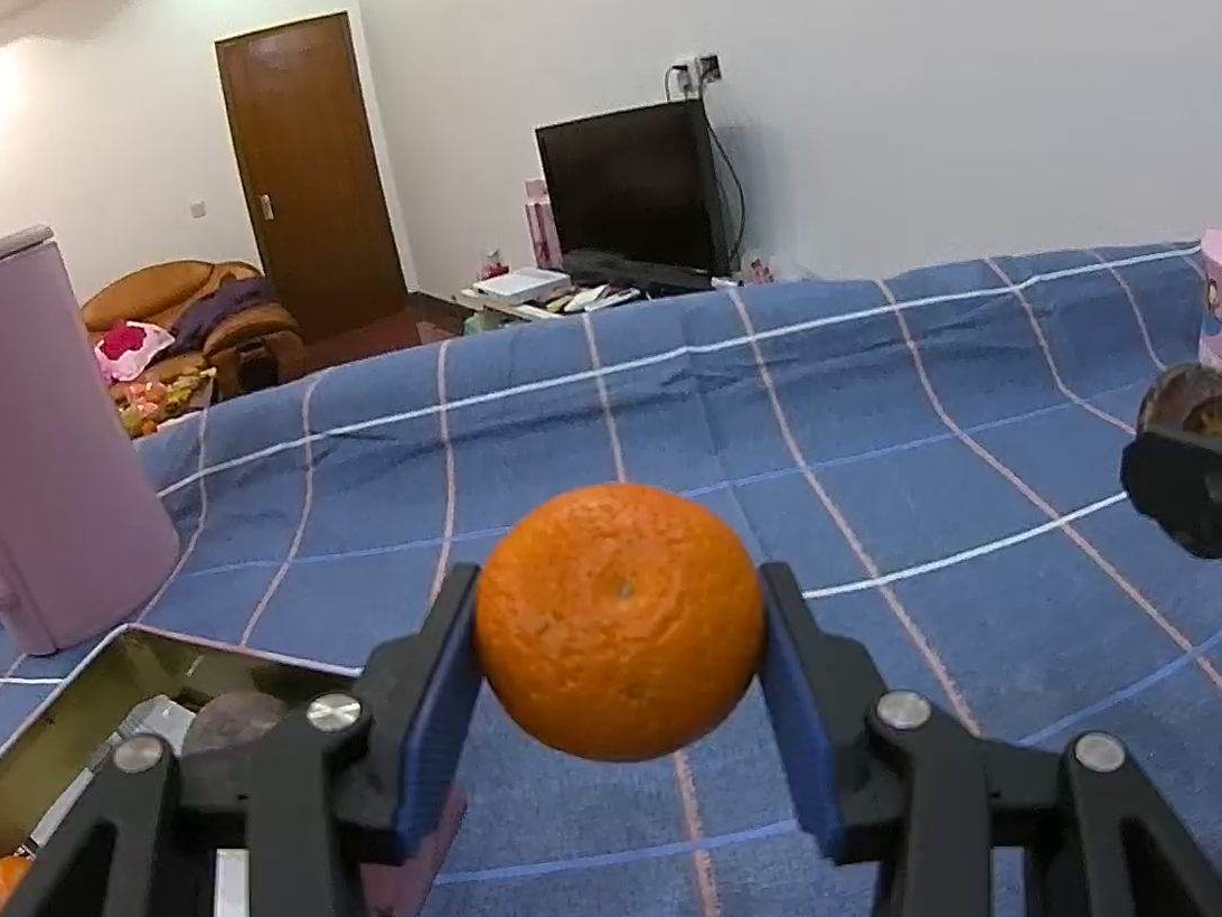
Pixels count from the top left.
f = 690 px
Input: need width of the orange at (622, 604)
(in inches) Number only.
Output: 1.7
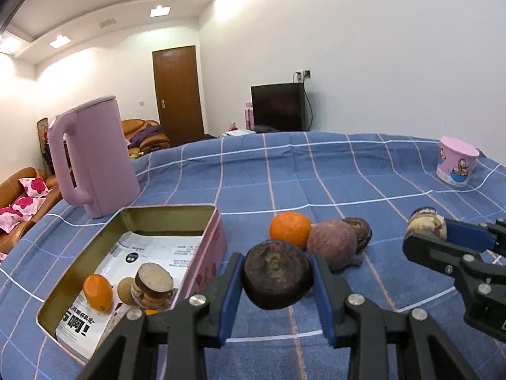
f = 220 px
Input: need width of the small dark fruit at (278, 272)
(in inches) Number only.
Output: 1.4
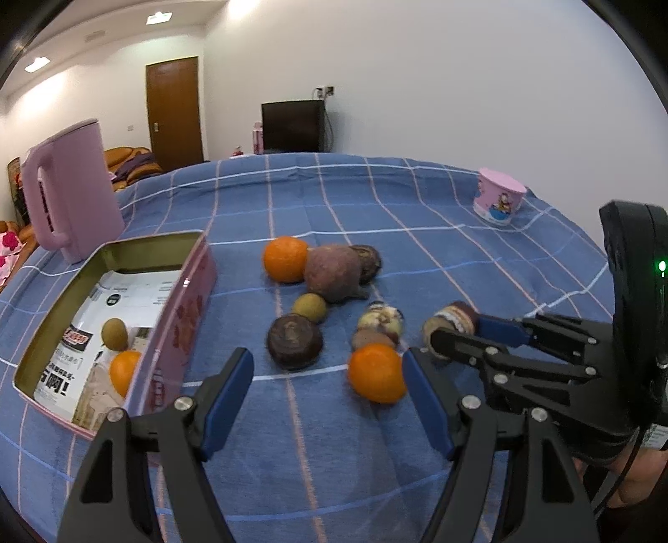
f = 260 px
Input: need width of the purple-brown fruit at (332, 270)
(in inches) Number only.
Output: 1.8
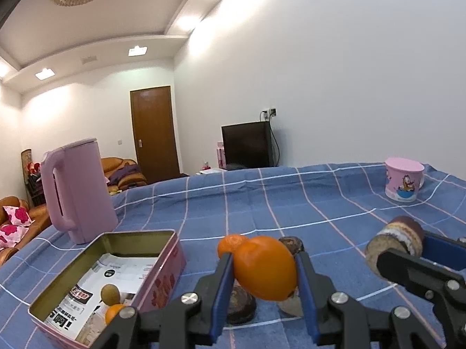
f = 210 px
Input: need width of the small orange at (263, 264)
(in inches) Number only.
Output: 1.5
